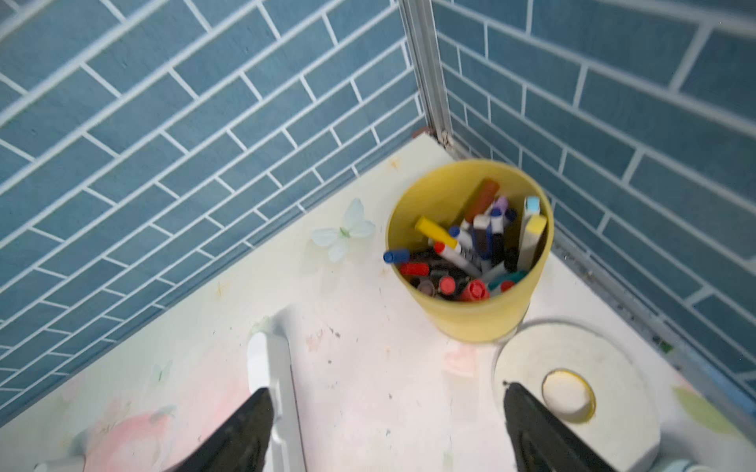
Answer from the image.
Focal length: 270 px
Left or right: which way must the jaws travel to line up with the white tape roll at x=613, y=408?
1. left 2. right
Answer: 2
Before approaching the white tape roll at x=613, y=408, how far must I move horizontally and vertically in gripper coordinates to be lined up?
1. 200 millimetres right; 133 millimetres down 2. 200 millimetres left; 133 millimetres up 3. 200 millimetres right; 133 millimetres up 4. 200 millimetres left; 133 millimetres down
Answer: 1
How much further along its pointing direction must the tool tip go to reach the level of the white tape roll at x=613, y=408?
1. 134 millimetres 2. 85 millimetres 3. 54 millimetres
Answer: 2
